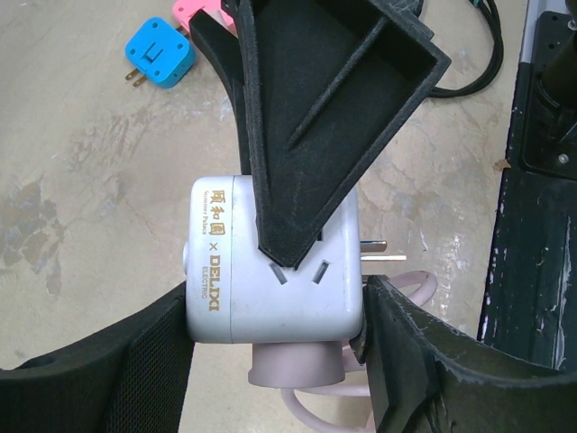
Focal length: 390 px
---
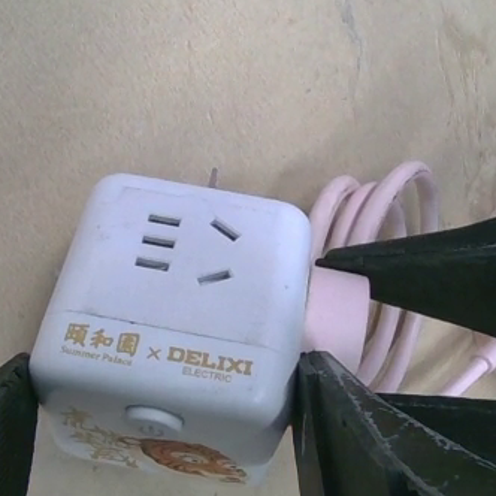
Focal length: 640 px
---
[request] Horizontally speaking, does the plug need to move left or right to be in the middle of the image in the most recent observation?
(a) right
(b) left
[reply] a
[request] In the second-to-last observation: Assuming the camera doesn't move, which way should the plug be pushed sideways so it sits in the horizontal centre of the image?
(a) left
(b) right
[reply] b
